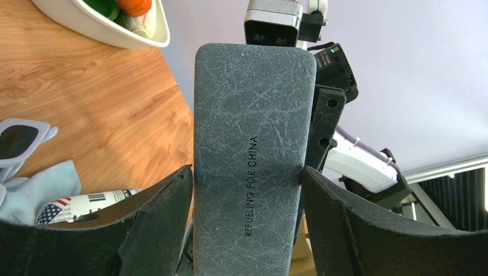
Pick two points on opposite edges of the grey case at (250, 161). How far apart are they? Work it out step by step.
Real size: about 6.0 cm
Edges: (195, 158), (303, 164)
Size in pixels = sqrt((303 - 195)^2 + (164 - 158)^2) = 108 px
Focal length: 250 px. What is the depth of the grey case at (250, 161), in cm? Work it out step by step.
Distance from the camera = focal length * real size / size in pixels = 250 * 6.0 / 108 = 13.9 cm
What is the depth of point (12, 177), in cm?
26.7
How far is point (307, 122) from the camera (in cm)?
13.3
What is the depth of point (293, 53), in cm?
12.5
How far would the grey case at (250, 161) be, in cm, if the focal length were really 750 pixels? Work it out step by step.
Distance from the camera = focal length * real size / size in pixels = 750 * 6.0 / 108 = 41.7 cm
